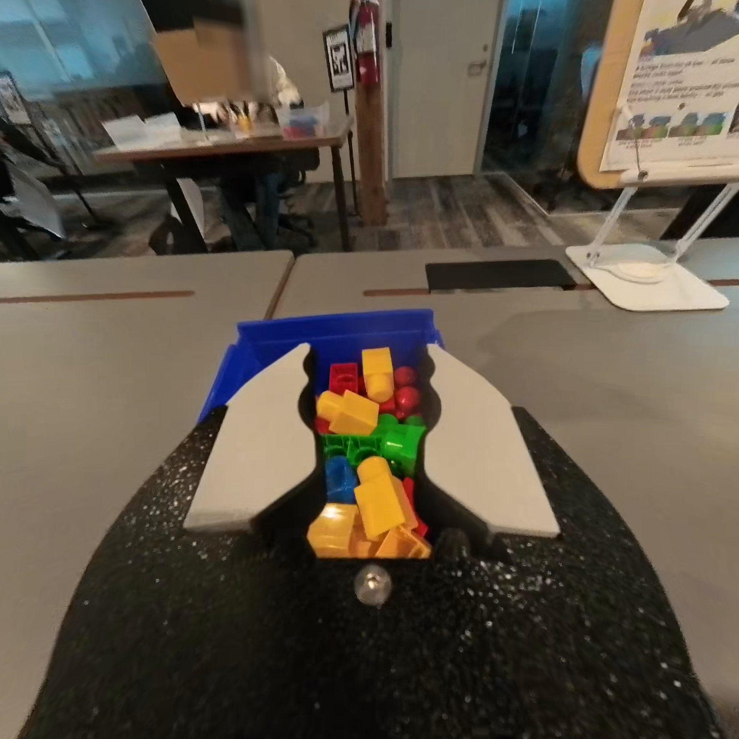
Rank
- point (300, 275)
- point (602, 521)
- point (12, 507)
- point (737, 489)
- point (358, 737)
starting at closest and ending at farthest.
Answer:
point (358, 737), point (602, 521), point (737, 489), point (12, 507), point (300, 275)

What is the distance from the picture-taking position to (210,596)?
0.05 metres

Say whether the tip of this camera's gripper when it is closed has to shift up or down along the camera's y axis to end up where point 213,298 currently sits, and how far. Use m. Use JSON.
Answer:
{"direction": "up", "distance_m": 0.119}

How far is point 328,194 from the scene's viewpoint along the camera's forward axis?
328.6 centimetres

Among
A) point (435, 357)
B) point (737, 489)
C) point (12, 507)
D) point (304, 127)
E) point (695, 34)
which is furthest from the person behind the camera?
point (304, 127)

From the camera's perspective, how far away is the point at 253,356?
1.155ft

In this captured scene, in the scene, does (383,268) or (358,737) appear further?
(383,268)

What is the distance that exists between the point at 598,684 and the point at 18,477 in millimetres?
499

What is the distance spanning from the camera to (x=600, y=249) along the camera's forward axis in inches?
23.91

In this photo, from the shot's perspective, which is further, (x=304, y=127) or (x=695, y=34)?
(x=304, y=127)

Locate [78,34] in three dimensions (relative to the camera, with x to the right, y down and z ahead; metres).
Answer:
(-2.707, -3.119, 2.883)

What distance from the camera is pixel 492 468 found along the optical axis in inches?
2.90

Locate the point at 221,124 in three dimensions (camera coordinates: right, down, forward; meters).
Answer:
(-0.743, -1.228, 1.557)

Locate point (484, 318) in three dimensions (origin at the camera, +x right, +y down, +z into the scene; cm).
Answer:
(18.1, -7.9, 48.6)

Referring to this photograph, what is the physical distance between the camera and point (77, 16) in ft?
9.21

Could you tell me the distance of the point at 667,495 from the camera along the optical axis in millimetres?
284

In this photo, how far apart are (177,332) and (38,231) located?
3.87m

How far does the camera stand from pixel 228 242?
2.46 m

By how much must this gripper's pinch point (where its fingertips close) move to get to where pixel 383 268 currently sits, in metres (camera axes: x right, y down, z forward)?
(0.027, -0.192, 0.475)

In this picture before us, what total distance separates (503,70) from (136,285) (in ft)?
12.73

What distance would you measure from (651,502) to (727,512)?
59 mm

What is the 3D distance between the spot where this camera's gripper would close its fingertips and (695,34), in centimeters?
58.3

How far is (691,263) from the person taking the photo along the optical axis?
0.57m

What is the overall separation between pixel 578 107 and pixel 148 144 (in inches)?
138.55

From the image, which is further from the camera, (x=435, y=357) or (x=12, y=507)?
(x=12, y=507)

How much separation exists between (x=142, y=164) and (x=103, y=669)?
218.8 centimetres

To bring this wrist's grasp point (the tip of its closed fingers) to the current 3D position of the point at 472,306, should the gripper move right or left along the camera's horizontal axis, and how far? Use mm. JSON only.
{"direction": "right", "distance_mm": 170}
